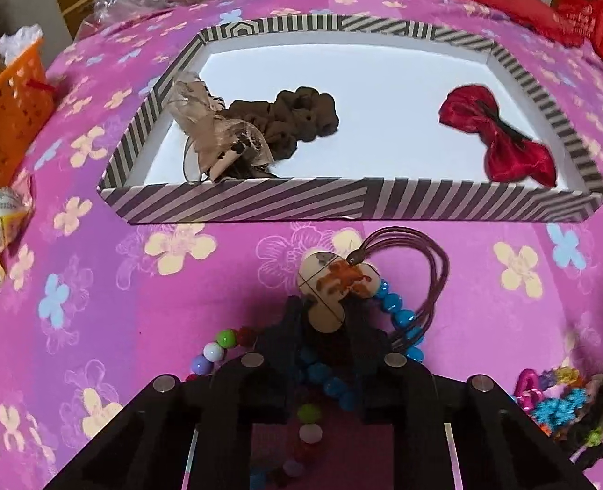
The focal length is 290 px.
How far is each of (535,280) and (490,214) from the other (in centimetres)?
5.0

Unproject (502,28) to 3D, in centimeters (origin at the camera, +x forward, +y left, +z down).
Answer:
(34.4, -39.4, -43.6)

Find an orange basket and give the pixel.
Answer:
(1, 118)

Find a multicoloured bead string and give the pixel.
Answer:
[216, 348]

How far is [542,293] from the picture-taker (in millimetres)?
123

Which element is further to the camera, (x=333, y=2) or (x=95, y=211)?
(x=333, y=2)

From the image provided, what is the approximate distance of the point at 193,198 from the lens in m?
0.13

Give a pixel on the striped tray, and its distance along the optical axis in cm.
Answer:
[249, 206], 14.1 cm

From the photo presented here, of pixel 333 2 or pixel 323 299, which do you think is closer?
pixel 323 299

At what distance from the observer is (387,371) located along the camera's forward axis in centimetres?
7.3

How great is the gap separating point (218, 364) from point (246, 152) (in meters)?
0.09

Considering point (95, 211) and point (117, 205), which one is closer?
point (117, 205)

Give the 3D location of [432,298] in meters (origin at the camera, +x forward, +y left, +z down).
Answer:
(0.130, -0.064, 0.027)

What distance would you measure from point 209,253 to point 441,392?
127mm

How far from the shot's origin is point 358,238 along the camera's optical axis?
0.15 meters

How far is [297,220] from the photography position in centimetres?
15.5

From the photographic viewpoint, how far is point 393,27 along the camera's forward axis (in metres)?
0.22

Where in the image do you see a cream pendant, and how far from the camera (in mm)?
(335, 283), 120 mm

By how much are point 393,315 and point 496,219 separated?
8.9 cm

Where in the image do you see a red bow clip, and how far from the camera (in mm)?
(497, 138), 160 mm

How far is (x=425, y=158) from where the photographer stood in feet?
0.56

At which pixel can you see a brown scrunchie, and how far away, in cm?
[296, 118], 17.0 cm

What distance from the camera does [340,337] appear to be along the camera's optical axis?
0.389 feet
